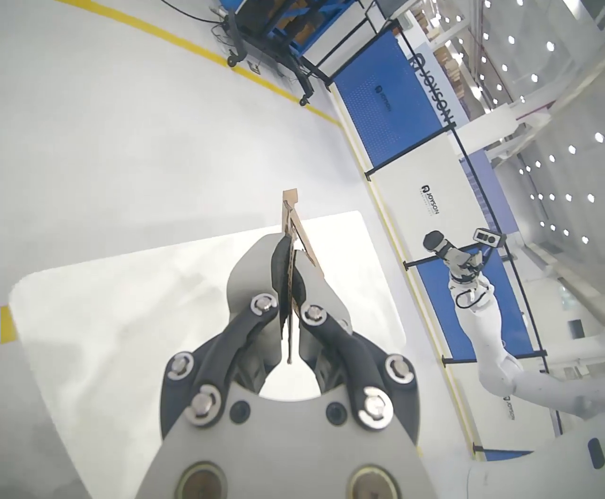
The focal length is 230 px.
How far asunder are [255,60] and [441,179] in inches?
97.86

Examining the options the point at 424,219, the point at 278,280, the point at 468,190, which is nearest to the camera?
the point at 278,280

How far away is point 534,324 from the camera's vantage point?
244.0 cm

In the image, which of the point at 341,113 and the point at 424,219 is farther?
the point at 341,113

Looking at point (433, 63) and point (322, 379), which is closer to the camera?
point (322, 379)

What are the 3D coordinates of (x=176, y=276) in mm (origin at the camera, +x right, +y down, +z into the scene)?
(-167, 34, 330)

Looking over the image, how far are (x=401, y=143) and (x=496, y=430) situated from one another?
13.564 ft

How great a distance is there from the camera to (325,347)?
7.9 cm

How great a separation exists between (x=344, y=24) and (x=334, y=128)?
112.5 cm

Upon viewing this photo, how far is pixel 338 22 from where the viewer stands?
7.973ft

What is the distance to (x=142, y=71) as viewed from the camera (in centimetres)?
112.4

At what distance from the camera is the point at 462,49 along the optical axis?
3975mm

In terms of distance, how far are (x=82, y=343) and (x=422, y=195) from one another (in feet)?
11.318

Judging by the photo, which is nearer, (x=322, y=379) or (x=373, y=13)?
(x=322, y=379)

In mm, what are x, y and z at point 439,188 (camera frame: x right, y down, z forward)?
(1892, -823, 2780)

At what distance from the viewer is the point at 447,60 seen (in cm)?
361.8

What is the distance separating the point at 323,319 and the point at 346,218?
80.3cm

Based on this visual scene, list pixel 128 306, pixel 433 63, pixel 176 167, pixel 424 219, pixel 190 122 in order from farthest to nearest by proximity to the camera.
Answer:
1. pixel 433 63
2. pixel 424 219
3. pixel 190 122
4. pixel 176 167
5. pixel 128 306

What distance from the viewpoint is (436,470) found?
0.539m

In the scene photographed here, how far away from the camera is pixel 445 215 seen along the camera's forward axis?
9.164 feet

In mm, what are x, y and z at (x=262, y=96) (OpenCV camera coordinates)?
(-235, -1369, 1922)

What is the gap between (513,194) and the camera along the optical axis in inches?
177.05

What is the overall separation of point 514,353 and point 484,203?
190.4cm
